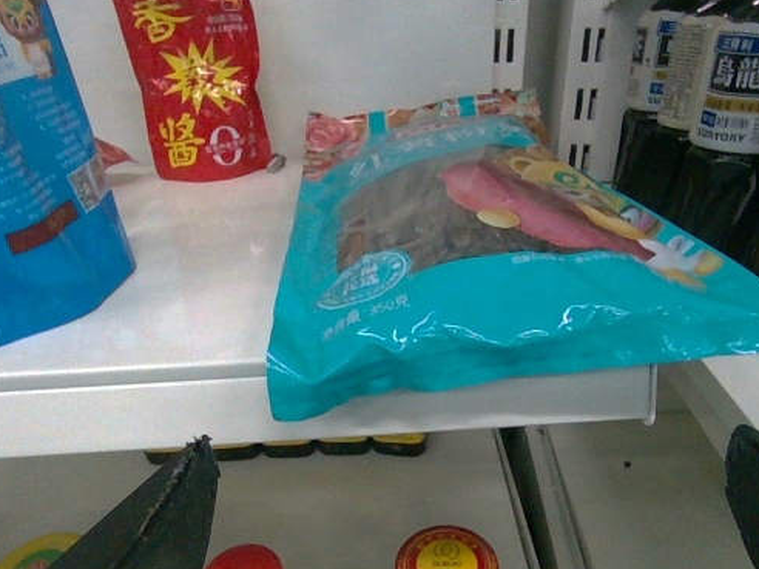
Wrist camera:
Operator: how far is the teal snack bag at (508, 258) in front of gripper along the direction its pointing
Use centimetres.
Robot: 15.9 cm
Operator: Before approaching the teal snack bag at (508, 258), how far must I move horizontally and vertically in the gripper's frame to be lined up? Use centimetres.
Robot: right 3.3 cm and down 3.5 cm
